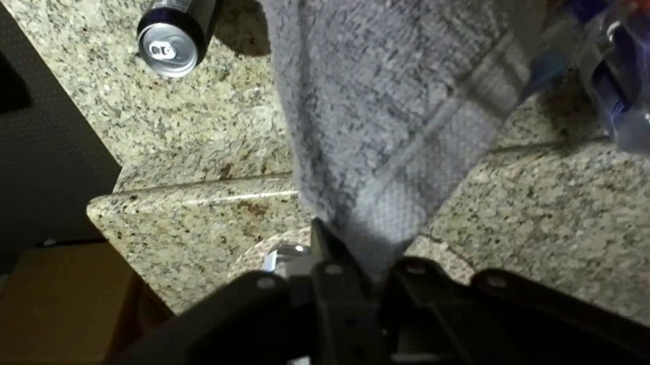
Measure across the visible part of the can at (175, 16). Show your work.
True span ≈ 6.2 cm
Opposite edges: (148, 8), (213, 29)
Span in pixels = √((213 − 148)² + (29 − 8)²) = 68 px
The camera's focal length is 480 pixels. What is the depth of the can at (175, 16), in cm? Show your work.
Depth = focal length × true span / span in pixels = 480 × 6.2 / 68 = 43.8 cm
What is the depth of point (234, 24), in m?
0.55
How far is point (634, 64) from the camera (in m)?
0.44
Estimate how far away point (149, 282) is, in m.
0.78
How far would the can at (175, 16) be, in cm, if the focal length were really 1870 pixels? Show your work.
Depth = focal length × true span / span in pixels = 1870 × 6.2 / 68 = 170.5 cm
